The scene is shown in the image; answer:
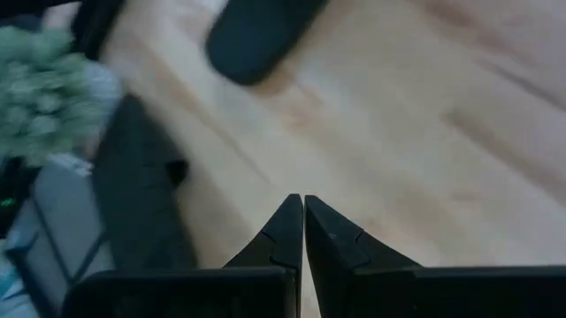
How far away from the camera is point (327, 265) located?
0.074 metres

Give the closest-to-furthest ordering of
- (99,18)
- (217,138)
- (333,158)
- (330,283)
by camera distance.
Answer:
1. (330,283)
2. (333,158)
3. (217,138)
4. (99,18)

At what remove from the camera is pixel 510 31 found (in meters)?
0.189

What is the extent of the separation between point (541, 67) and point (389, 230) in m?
0.144

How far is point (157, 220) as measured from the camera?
9.25 inches

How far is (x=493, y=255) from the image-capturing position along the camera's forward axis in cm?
18.7

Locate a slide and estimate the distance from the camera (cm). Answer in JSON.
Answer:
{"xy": [257, 33], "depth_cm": 26.5}

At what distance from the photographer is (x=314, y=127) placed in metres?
0.251

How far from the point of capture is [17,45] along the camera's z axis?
27.8 centimetres

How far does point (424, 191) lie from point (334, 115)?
91 millimetres

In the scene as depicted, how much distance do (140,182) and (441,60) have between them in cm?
26.1

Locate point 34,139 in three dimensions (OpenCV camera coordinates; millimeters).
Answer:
(-261, -20, 302)

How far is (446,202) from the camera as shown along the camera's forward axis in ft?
0.658

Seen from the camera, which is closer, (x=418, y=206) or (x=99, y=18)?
(x=418, y=206)

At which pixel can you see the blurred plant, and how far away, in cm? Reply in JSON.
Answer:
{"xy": [46, 84], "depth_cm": 28.7}

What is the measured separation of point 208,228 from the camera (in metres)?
0.300

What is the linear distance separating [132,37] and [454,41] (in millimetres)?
376

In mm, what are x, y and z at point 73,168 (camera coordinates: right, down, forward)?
(-297, 15, 410)

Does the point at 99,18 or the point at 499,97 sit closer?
the point at 499,97
